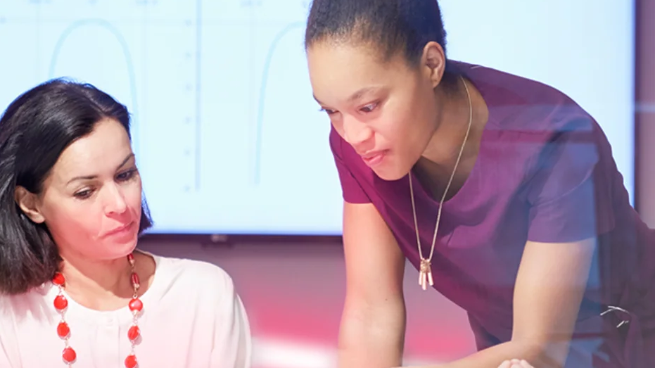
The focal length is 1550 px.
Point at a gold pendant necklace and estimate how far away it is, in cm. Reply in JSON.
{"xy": [439, 217], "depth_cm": 180.6}
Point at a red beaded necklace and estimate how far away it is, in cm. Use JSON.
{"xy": [126, 362], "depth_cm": 177.9}
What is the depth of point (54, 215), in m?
1.76
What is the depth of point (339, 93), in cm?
178.0
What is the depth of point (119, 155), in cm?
178.2
